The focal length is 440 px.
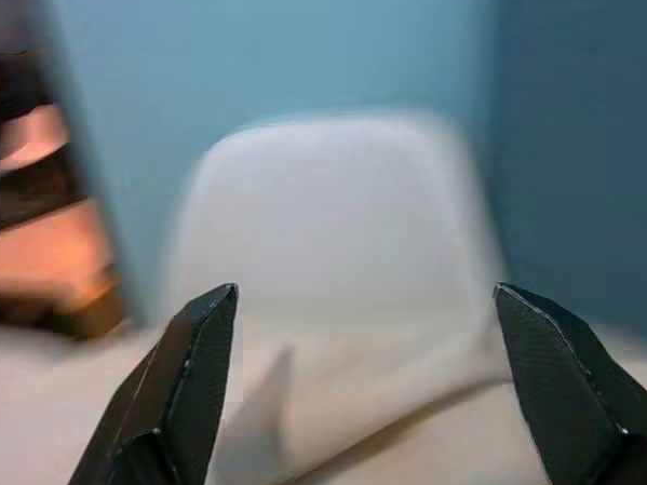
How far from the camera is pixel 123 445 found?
66 mm

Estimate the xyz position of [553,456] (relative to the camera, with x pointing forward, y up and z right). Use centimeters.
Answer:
(8.3, -4.2, 4.5)

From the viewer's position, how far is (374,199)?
0.344 m

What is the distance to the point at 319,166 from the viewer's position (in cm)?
37.0

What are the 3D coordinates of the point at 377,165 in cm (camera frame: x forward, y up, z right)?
(34.4, 6.0, 4.3)

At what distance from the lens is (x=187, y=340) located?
83 millimetres

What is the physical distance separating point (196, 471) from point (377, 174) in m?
0.287

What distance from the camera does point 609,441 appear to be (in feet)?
0.223

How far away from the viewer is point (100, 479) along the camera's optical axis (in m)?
0.064

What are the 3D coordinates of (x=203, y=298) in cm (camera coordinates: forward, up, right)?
(10.4, -1.3, -2.9)

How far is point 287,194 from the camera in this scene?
1.260 ft

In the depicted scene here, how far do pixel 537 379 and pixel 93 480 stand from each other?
83 mm

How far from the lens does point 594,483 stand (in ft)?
0.238

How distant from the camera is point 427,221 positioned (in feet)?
1.052

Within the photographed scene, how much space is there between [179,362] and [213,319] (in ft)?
0.052

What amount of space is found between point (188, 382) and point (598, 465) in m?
0.071
